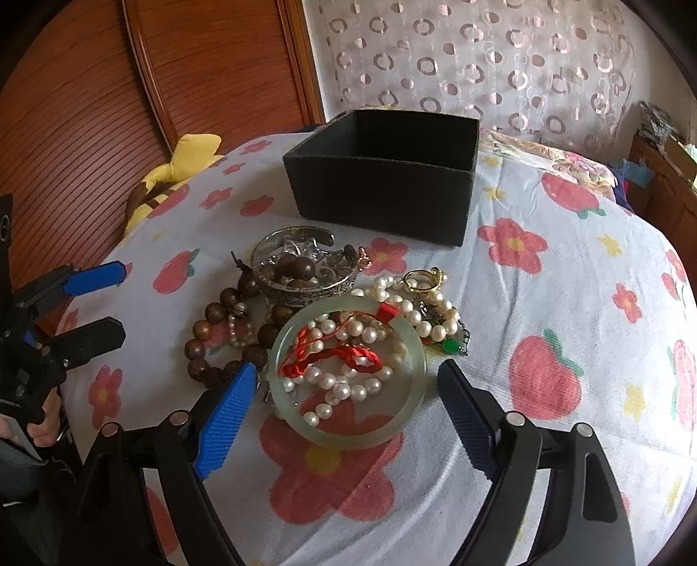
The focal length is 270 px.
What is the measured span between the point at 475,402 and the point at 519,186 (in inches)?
8.80

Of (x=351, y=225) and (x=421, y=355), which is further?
(x=351, y=225)

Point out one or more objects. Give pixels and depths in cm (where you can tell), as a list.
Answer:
- gold ring (421, 279)
- wooden wardrobe (109, 109)
- open black box (384, 192): 15.0 cm
- silver bracelet (301, 279)
- pale green jade bangle (398, 420)
- red cord (338, 351)

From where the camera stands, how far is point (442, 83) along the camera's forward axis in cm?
133.6

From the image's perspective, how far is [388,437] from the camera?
0.10m

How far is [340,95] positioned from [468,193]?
223.0 cm

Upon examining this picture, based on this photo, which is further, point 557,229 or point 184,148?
point 184,148

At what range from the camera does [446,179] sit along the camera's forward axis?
12.7 centimetres

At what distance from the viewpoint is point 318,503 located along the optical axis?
0.09 m

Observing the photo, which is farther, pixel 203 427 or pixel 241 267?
pixel 241 267

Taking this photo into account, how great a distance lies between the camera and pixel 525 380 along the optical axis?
4.19 inches

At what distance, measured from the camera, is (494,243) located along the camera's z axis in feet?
0.54

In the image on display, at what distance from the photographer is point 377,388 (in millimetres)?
116

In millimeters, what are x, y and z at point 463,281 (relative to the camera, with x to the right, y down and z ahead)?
(69, -8, 149)

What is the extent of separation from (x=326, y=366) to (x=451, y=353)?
0.06 meters

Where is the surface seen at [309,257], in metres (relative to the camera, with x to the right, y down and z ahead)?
(-0.021, -0.021, 0.150)

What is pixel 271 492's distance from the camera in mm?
93

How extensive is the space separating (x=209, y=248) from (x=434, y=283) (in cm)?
18.3
